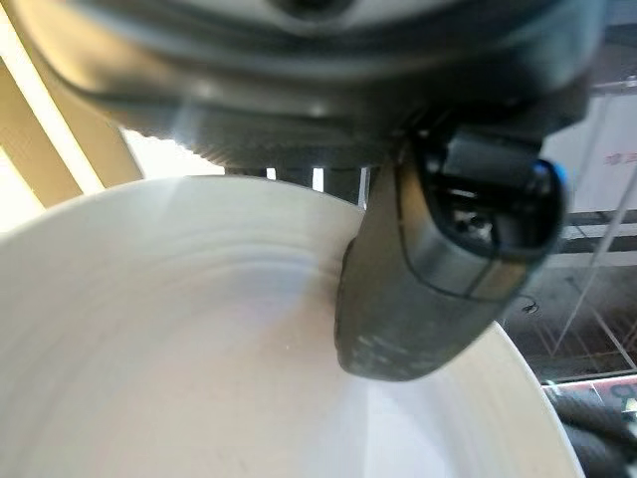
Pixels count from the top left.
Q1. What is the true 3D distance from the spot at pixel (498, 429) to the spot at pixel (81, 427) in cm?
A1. 13.4 cm

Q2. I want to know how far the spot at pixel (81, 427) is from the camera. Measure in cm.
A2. 9.8 cm

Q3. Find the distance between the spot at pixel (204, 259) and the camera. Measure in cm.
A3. 10.4 cm

